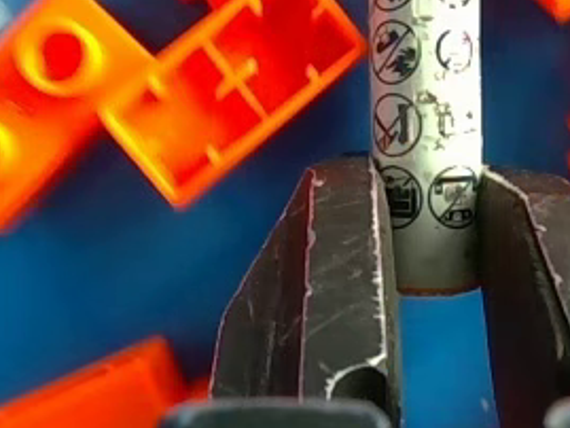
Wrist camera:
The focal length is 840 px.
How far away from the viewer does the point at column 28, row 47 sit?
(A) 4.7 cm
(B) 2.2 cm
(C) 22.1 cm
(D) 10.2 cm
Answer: (D) 10.2 cm
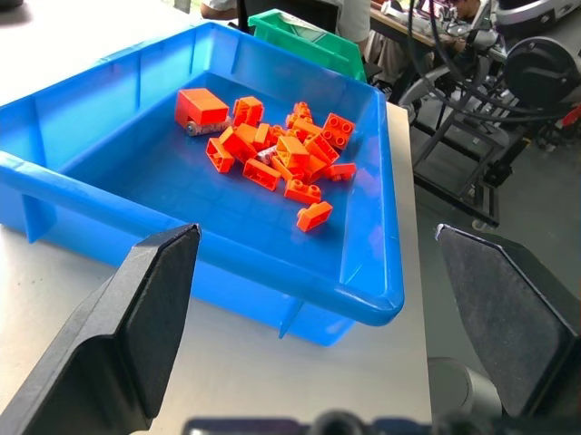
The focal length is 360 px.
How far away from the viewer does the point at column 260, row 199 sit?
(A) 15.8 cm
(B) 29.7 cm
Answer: (B) 29.7 cm
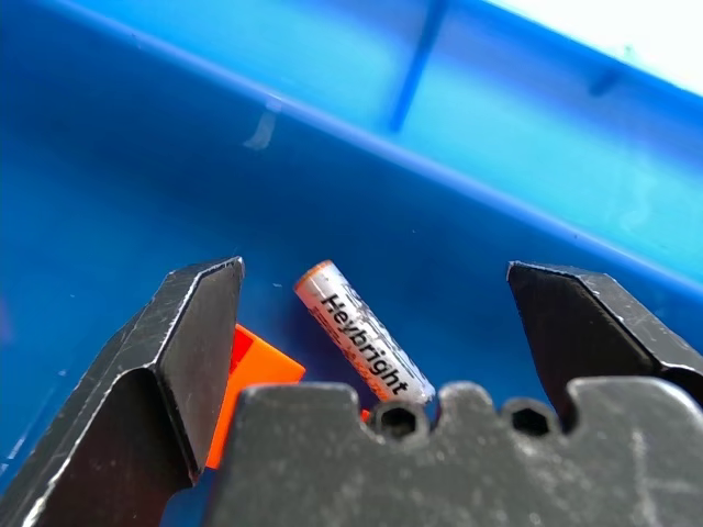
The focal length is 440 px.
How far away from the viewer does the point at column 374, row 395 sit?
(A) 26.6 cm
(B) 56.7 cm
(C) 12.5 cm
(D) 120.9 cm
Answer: (C) 12.5 cm
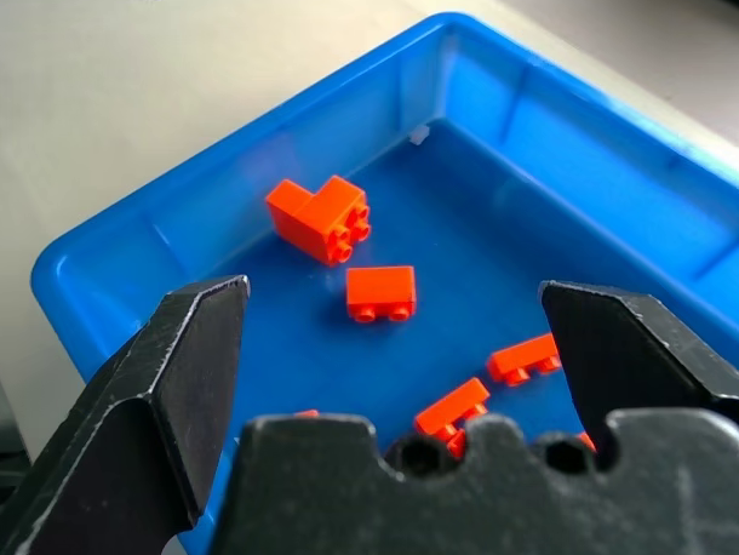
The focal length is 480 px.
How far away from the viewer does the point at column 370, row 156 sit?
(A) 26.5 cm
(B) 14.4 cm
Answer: (A) 26.5 cm
